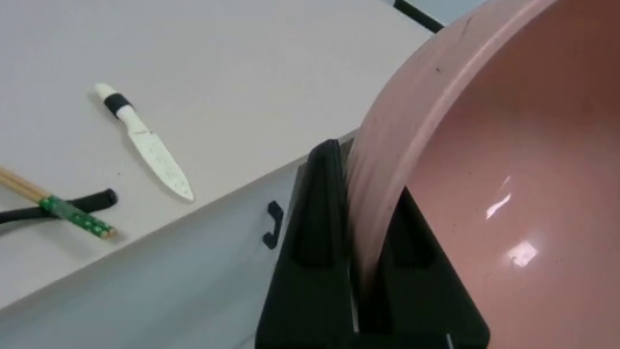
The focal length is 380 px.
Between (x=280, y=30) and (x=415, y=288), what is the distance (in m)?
0.682

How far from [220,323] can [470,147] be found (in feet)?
2.305

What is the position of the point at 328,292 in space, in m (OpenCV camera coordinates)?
(0.004, 0.023, 0.074)

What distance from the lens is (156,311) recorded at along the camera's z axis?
0.511 metres

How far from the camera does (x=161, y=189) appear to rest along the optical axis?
41.4 centimetres

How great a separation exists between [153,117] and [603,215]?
466 mm

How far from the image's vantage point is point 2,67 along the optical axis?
492 millimetres

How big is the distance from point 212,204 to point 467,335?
0.382m

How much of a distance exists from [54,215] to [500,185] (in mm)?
377

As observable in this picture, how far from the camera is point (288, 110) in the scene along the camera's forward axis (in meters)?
0.548

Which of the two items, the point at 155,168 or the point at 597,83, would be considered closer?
the point at 597,83

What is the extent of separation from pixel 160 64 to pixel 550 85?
0.535 metres

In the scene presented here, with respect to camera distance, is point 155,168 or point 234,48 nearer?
point 155,168

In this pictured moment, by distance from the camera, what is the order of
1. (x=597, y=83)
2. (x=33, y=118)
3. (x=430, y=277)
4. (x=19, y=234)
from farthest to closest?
1. (x=33, y=118)
2. (x=19, y=234)
3. (x=597, y=83)
4. (x=430, y=277)

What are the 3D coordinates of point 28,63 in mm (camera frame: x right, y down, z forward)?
(-360, -142, 506)

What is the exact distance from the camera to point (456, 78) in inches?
2.97

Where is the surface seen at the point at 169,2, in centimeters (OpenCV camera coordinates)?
(-24.3, -29.8, 68.1)

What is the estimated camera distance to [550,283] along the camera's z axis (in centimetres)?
15.5

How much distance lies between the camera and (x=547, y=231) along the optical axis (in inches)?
6.12

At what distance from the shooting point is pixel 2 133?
0.425m

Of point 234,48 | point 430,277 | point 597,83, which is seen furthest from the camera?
point 234,48

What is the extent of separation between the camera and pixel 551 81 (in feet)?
0.421

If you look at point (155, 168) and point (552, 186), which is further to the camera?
point (155, 168)
